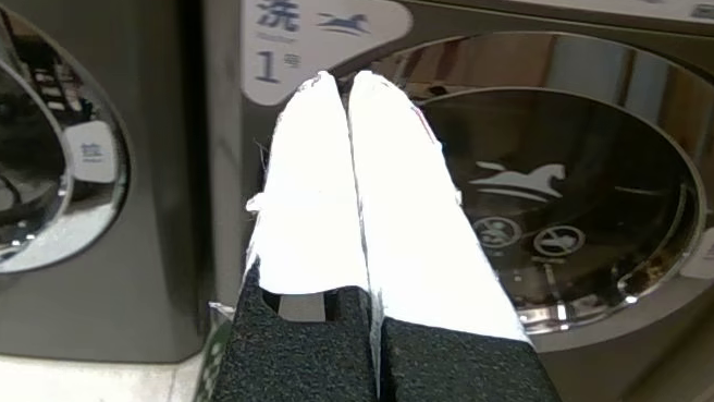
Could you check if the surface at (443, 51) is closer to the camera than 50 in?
yes
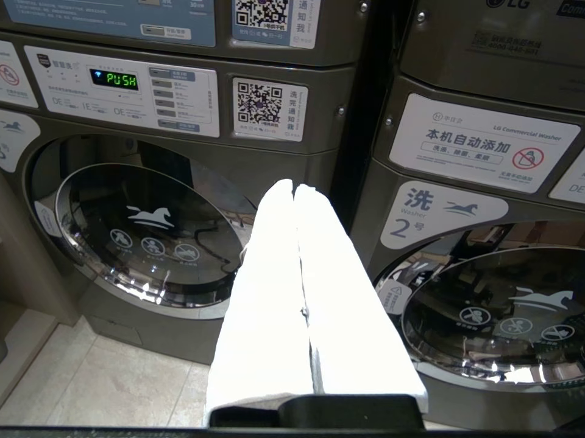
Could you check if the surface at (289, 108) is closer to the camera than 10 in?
no
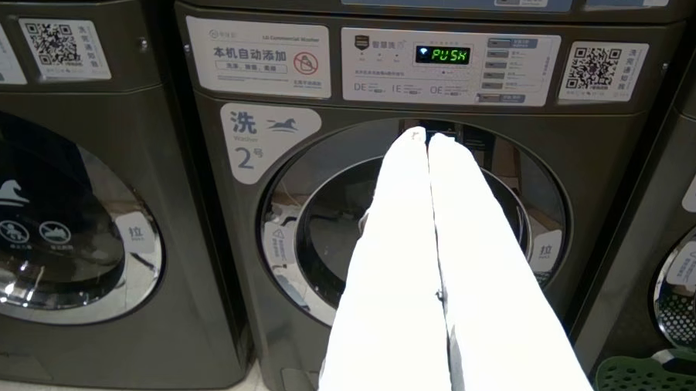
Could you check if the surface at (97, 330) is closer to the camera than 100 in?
yes
